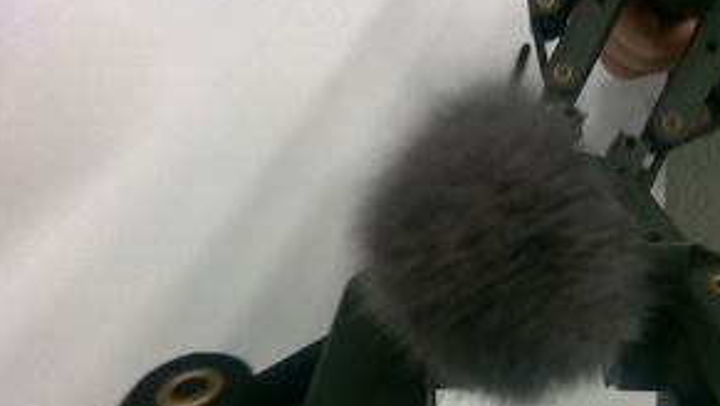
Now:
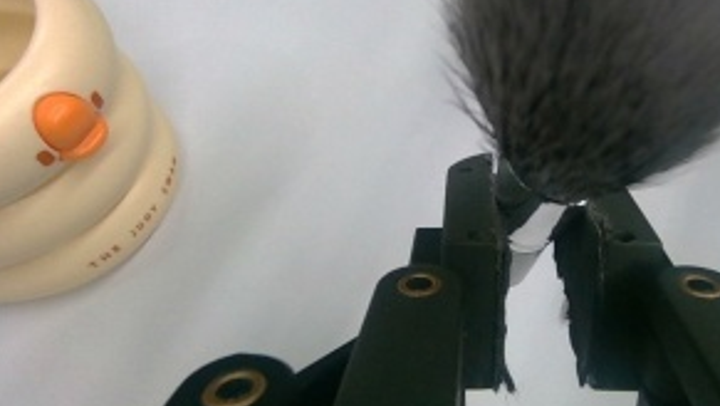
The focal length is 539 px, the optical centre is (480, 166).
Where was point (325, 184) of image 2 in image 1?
[169, 152]
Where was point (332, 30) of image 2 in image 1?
[198, 4]
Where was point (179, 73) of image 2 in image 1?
[5, 35]
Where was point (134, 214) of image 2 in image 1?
out of view
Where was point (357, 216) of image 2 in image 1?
[203, 186]
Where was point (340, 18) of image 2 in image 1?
out of view
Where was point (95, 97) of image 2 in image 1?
out of view
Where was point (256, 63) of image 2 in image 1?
[103, 30]
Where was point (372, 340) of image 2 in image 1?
on the gripper
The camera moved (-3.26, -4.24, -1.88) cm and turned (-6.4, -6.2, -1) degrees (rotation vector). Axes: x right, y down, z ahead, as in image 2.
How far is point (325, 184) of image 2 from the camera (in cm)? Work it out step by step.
Match in image 1: (169, 152)
Lens distortion: small
With the camera's turn undone = (169, 152) rotated by (6.4, 6.2, 1) degrees = (241, 89)
Disparity in y = 89 − 184 = -95 px
Pixels from centre = 89 − 166 = -77 px
Depth = (focal length × move down − pixels from centre × move ahead) ÷ disparity = (539 × (-4.24) − (-77) × (-1.88)) ÷ (-95) = (-2285.36 − 144.76) ÷ (-95) = -2430.12 ÷ (-95) = 25.6 cm
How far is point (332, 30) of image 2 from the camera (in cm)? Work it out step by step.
Match in image 1: (198, 4)
Lens distortion: small
With the camera's turn undone = (198, 4) rotated by (6.4, 6.2, 1) degrees = (262, -59)
Disparity in y = -59 − 30 = -89 px
Pixels from centre = -59 − 166 = -225 px
Depth = (focal length × move down − pixels from centre × move ahead) ÷ disparity = (539 × (-4.24) − (-225) × (-1.88)) ÷ (-89) = (-2285.36 − 423) ÷ (-89) = -2708.36 ÷ (-89) = 30.4 cm
